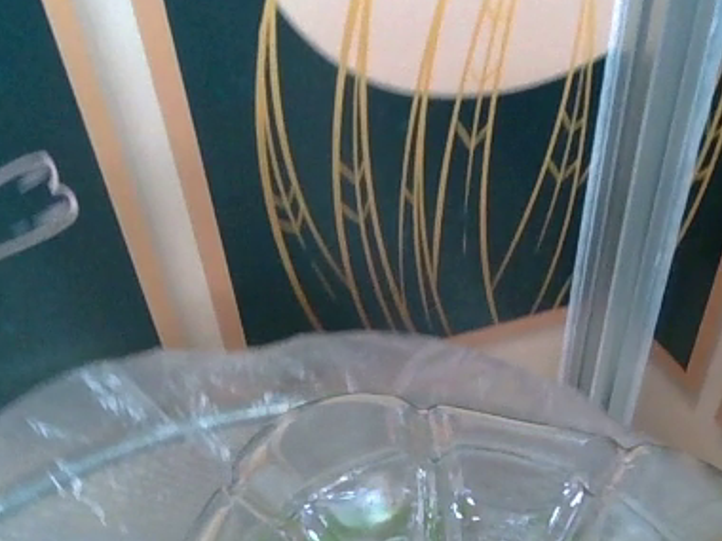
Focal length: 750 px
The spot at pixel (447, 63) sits 36.1 cm from the camera.
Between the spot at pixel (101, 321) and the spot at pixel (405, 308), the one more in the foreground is the spot at pixel (101, 321).
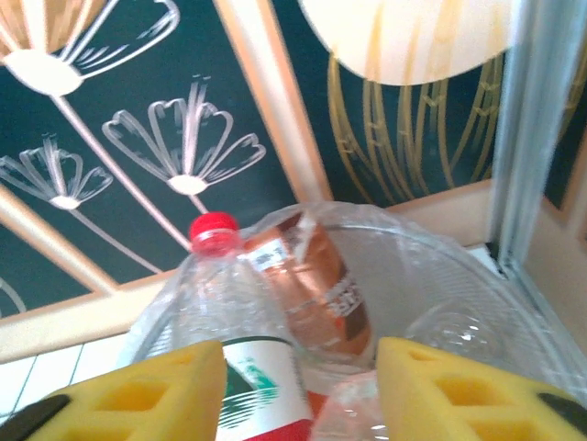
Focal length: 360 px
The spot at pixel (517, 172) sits 43.3 cm from the camera.
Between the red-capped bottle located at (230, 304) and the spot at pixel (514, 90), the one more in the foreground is the red-capped bottle located at (230, 304).
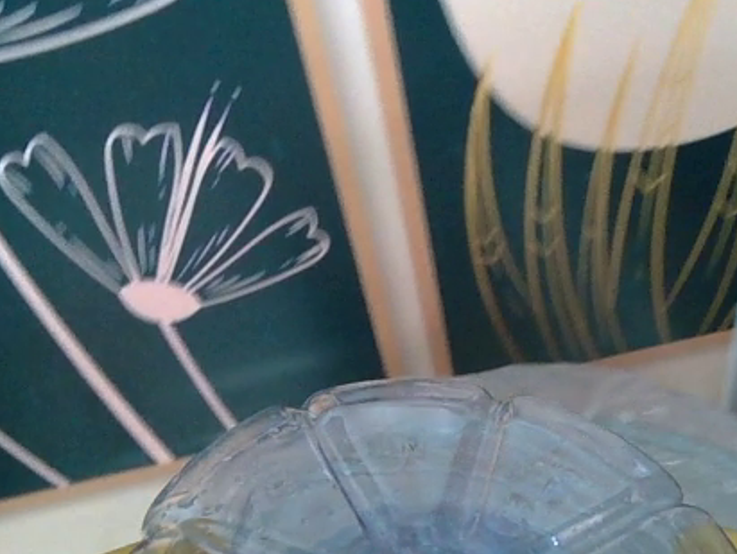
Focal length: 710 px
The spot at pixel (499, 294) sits 44.4 cm from the camera.
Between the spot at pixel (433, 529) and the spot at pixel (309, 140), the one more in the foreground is the spot at pixel (433, 529).
